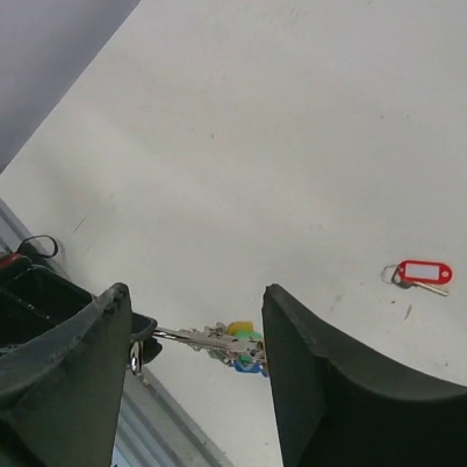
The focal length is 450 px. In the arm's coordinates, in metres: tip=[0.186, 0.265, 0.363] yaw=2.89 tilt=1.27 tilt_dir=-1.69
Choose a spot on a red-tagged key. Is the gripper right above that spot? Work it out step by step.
Red-tagged key: at (412, 271)
Going straight down, the gripper lands at: (339, 369)
Error right in the picture ≈ 0.081 m
Error up in the picture ≈ 0.091 m
Picture right, in the arm's axes = (cos(yaw), sin(yaw)) = (cos(2.89), sin(2.89)) = (-0.969, 0.249)
Picture up, in the arm's axes = (-sin(yaw), cos(yaw)) = (-0.249, -0.969)
Move = error right × picture right + error up × picture up = 0.081 × (-0.969, 0.249) + 0.091 × (-0.249, -0.969) = (-0.101, -0.068) m
Target = tip + move = (0.186, 0.265) + (-0.101, -0.068) = (0.085, 0.197) m
Length of the move = √((-0.101)² + (-0.068)²) = 0.122 m
Lined up (within 0.02 m)? 0.122 ≥ 0.02, so no
